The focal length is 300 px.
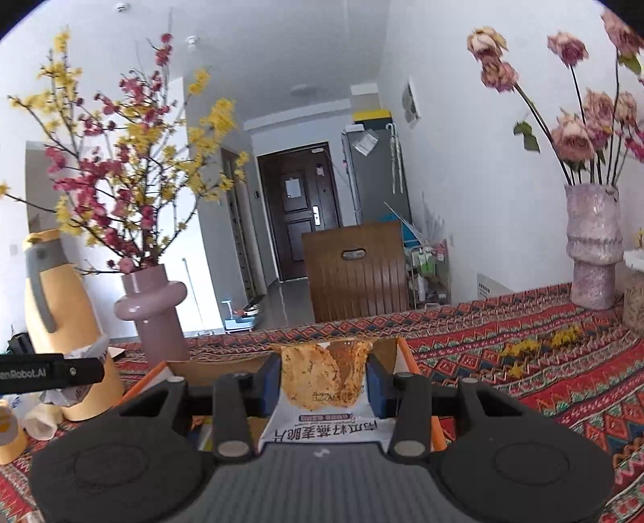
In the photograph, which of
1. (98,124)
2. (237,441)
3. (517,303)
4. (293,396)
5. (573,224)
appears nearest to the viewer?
(237,441)

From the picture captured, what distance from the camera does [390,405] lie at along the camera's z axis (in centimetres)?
9.2

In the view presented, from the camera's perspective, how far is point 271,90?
311.8 cm

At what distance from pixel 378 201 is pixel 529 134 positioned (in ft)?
8.494

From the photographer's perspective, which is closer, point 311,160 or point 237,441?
point 237,441

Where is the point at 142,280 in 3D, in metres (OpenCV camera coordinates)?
(-0.311, -0.017, 0.449)

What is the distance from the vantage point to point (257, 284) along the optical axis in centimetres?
384.8

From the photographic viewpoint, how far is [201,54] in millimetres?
1959

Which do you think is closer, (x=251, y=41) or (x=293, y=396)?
(x=293, y=396)

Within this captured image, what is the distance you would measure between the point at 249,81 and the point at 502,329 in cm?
359.8

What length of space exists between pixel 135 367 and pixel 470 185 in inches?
59.57

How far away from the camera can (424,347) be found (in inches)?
17.47

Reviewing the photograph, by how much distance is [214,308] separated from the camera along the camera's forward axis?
2.818 metres

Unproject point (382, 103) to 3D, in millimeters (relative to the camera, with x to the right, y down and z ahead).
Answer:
(702, -2175, 2956)

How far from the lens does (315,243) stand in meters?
1.164

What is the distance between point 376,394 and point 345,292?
105.6cm

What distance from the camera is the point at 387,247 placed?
1.103 metres

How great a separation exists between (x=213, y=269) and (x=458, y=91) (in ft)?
8.332

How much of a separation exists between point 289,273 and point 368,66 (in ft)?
10.966

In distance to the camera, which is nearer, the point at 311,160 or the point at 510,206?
the point at 510,206

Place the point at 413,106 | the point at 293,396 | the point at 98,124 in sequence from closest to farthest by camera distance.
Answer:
the point at 293,396 → the point at 98,124 → the point at 413,106

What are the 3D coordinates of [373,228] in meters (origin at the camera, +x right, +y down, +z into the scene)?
(0.191, -0.235, 1.109)

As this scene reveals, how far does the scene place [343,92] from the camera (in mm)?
3383
